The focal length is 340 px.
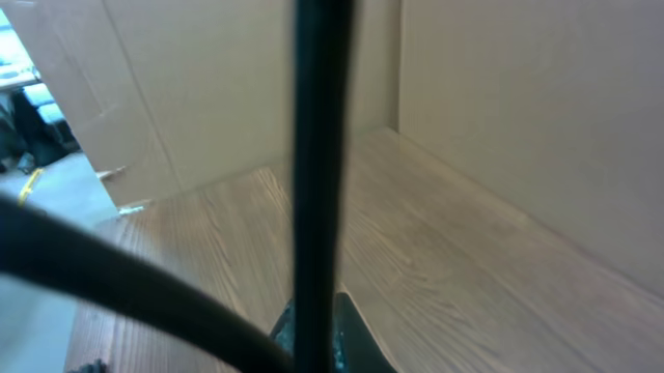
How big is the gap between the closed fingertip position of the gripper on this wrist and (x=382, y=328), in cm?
43.1

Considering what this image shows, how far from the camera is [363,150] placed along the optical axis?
916 millimetres

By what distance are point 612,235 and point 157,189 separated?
91.2 cm

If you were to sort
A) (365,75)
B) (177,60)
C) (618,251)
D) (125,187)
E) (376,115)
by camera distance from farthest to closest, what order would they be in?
(376,115), (365,75), (125,187), (177,60), (618,251)

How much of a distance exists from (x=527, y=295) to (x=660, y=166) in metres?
0.239

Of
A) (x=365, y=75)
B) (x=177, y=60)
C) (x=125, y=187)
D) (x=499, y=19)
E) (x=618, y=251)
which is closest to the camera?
(x=618, y=251)

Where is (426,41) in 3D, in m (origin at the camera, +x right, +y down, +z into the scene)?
(0.217, -0.317, 0.744)

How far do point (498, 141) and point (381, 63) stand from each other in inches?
16.02

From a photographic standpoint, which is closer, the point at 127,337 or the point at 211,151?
the point at 127,337

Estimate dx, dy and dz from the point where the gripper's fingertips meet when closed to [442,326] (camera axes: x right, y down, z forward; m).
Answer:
(0.161, 0.167, 0.380)

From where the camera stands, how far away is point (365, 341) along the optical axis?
6.5 centimetres

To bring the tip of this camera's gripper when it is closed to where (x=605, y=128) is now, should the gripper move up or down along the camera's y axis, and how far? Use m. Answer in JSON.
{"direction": "up", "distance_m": 0.114}

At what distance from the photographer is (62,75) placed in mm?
638

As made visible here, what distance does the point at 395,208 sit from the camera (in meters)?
0.696

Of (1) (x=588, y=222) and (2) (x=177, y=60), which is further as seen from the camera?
(2) (x=177, y=60)

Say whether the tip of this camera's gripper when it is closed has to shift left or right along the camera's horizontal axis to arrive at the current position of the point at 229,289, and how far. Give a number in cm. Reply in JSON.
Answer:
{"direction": "left", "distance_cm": 17.0}

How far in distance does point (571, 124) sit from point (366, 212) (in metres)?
0.379

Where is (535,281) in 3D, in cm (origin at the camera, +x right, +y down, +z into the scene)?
(31.8, 14.9, 51.4)

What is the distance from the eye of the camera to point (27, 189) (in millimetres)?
2980

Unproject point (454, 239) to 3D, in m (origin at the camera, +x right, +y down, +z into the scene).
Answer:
(0.227, 0.100, 0.606)

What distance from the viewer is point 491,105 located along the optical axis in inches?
25.16

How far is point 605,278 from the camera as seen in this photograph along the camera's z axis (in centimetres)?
50.5

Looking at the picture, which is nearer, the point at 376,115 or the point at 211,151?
the point at 211,151

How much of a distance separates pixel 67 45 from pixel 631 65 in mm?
897

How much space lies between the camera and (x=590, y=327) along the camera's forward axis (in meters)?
0.446

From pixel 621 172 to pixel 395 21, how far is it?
59.3 centimetres

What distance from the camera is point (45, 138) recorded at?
3.298 meters
